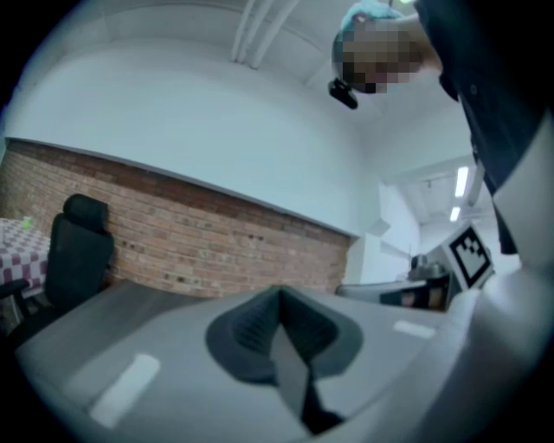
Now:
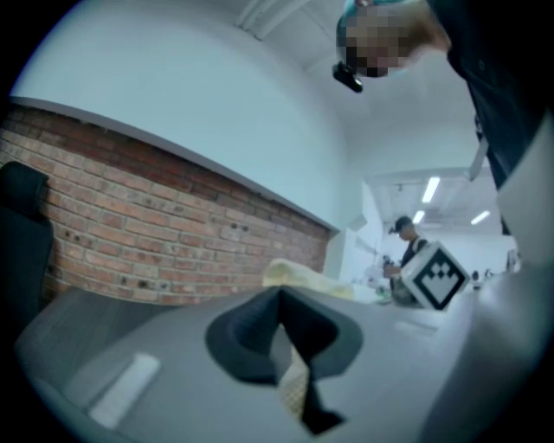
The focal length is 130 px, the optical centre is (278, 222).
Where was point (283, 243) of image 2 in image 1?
[297, 250]
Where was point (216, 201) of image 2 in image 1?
[236, 217]
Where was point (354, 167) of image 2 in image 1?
[371, 170]
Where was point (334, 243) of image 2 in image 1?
[355, 249]
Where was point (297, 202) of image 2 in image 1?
[305, 213]
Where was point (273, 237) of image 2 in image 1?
[287, 245]
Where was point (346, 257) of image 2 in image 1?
[368, 263]
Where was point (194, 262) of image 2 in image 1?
[220, 264]
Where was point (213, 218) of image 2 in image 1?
[234, 231]
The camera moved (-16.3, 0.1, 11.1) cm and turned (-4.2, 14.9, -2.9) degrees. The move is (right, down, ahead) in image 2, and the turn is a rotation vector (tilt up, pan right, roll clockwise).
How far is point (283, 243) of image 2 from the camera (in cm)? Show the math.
Same point in image 1: (297, 250)
Lens distortion: small
With the camera's turn undone = (297, 250) rotated by (4.2, -14.9, 2.9) degrees = (262, 240)
Shift in x = 262 - 283 = -21 px
Pixels from centre = 262 - 278 = -16 px
Depth = (focal length · move right - pixels from centre · move ahead) / shift = (130 · (-16.3) - (-16) · 11.1) / (-21) = (-2119 - (-177.6)) / (-21) = -1941.4 / (-21) = 92.4 cm
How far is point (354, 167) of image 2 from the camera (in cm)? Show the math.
Same point in image 1: (371, 170)
Lens distortion: too large to triangulate
Depth ≈ 148.0 cm
